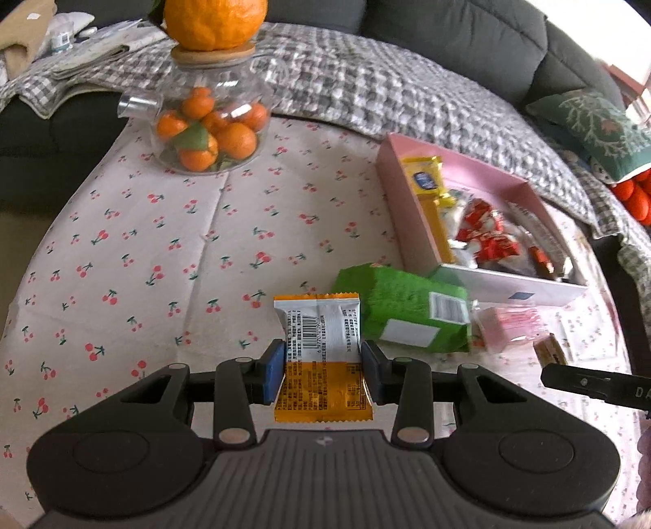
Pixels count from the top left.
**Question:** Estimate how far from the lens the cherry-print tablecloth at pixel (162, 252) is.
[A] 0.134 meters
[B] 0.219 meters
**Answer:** B

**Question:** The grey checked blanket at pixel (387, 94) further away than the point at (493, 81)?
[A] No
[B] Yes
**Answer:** A

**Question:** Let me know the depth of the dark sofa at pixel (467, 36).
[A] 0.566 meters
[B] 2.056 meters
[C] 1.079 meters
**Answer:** A

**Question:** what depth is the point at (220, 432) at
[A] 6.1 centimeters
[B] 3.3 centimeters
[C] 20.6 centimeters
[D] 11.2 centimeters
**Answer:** A

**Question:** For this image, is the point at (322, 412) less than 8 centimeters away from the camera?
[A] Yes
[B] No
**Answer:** B

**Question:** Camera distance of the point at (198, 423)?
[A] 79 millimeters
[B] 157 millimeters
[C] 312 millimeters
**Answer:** B

